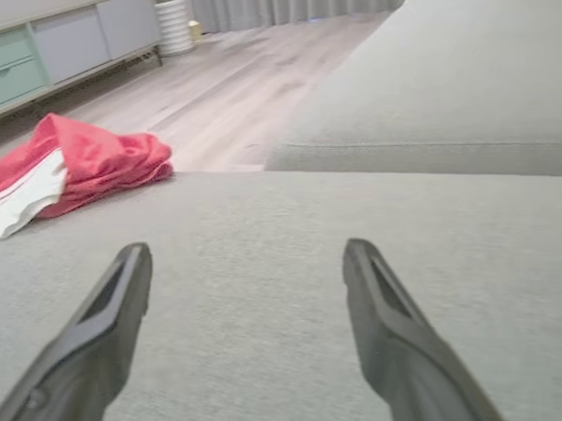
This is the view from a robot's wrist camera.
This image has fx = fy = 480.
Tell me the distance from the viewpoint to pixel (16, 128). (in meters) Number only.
2.42
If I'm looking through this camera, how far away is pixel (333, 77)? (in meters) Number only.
0.83
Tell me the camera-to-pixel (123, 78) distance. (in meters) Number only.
3.06
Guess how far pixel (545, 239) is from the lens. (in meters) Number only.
0.30
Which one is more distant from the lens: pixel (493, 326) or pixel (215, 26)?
pixel (215, 26)
